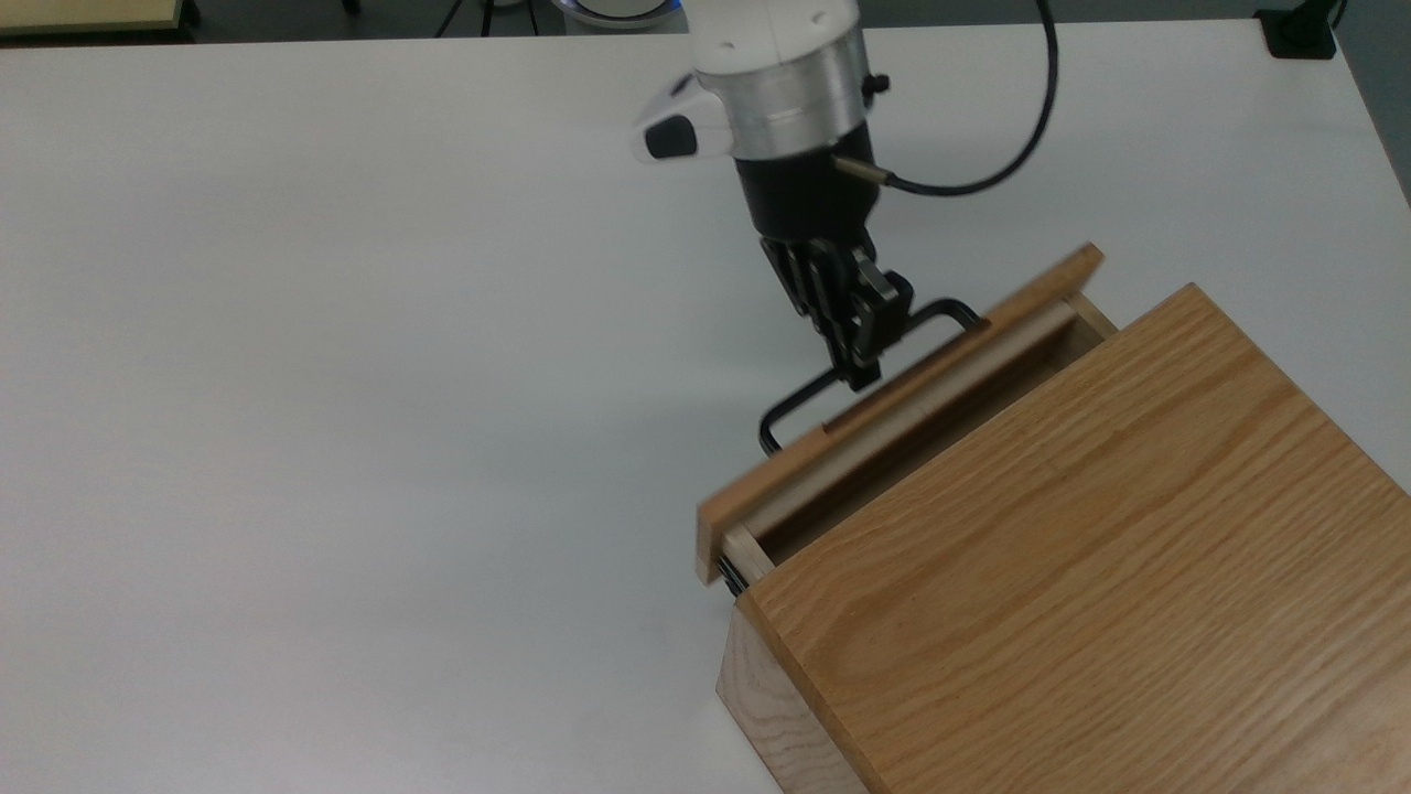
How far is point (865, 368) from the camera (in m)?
0.608
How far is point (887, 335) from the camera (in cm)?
58.1
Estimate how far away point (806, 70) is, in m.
0.475
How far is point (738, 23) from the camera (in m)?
0.467
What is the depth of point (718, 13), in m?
0.468
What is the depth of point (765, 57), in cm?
47.1
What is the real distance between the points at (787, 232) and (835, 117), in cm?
7.0
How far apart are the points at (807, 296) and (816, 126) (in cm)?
13.1
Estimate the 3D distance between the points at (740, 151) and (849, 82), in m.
0.065
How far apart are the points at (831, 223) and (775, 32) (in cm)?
10.8
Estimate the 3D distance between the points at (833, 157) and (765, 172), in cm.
3.9
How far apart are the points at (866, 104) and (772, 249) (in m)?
0.140
